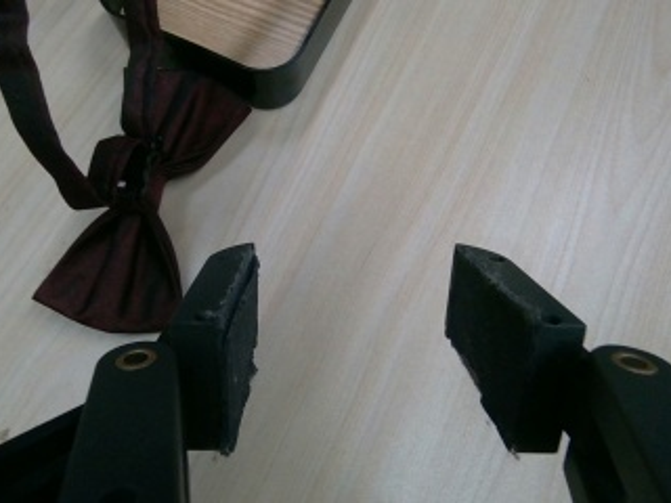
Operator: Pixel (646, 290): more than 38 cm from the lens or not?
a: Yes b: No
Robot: b
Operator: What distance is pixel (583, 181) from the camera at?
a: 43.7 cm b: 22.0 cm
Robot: b
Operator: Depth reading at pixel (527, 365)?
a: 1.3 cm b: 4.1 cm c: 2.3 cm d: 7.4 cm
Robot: d
